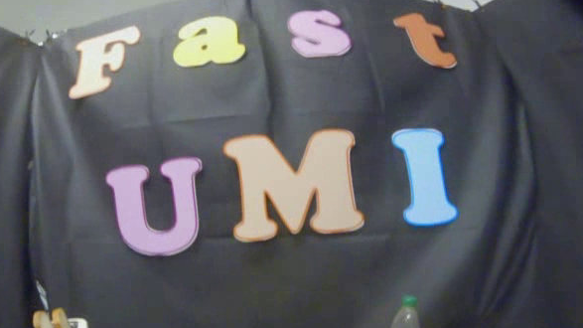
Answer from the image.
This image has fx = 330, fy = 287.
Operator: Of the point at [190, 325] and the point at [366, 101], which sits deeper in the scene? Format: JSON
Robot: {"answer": "point at [366, 101]"}
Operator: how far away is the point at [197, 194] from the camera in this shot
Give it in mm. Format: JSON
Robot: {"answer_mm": 799}
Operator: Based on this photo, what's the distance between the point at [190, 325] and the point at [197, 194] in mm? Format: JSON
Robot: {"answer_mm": 395}
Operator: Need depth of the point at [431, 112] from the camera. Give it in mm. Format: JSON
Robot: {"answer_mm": 934}
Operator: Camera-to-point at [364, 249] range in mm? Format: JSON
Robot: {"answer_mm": 797}
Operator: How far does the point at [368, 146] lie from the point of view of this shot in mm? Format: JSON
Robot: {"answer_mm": 878}
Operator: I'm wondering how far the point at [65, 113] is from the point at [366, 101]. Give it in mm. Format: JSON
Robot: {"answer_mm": 911}
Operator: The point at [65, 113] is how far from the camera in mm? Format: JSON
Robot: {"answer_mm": 855}
